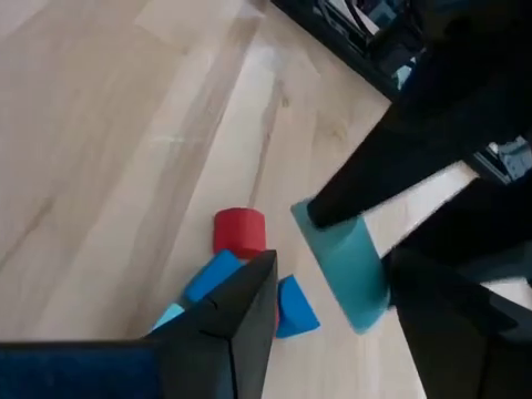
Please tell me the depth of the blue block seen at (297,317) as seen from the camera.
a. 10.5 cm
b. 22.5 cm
b.
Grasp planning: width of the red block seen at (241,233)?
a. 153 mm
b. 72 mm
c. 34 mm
c.
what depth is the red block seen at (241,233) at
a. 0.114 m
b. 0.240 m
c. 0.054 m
b.
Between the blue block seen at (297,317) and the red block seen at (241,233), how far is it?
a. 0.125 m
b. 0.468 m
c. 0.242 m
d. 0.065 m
d.
